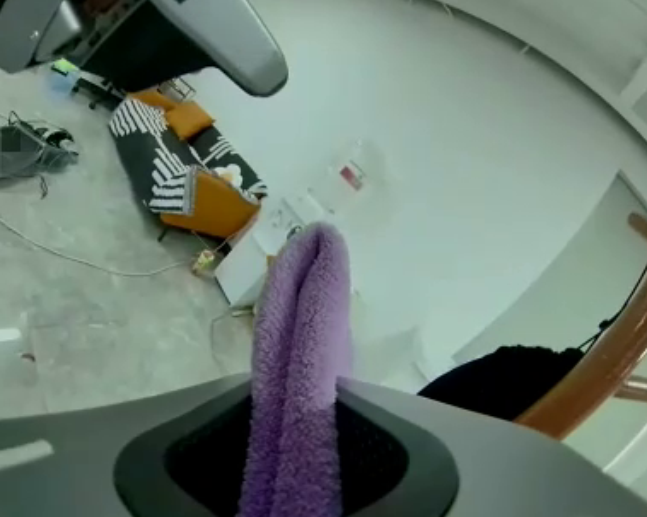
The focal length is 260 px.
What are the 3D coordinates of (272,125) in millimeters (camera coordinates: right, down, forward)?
(-390, -1055, 1861)

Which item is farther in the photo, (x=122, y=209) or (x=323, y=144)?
(x=323, y=144)

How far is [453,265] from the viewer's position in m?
1.396

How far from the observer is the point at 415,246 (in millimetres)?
1473

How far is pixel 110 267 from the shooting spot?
3.214 ft

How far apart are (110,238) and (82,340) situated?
2.084ft

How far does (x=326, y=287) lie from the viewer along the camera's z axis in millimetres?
100

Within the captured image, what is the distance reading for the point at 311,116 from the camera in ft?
5.755

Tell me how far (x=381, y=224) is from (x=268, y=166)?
37.48 inches

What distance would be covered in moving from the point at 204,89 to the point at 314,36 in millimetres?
1248

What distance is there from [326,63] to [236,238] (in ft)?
5.102

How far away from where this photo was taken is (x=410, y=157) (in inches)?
59.44

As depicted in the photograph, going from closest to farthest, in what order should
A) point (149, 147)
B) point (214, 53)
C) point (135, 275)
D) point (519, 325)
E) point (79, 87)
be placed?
point (214, 53) < point (135, 275) < point (519, 325) < point (149, 147) < point (79, 87)

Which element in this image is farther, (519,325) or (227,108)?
(227,108)

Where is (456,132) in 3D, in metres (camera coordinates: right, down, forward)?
(0.834, -0.766, 1.420)

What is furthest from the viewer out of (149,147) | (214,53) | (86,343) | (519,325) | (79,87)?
(79,87)

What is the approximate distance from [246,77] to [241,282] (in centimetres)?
150.9

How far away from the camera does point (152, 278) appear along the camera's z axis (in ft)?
3.808

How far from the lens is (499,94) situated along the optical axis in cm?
132.4

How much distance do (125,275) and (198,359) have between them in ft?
1.771

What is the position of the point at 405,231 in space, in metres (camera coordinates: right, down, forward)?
(0.486, -0.159, 1.500)

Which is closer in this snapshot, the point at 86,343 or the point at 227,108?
the point at 86,343

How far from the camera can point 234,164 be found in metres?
1.866
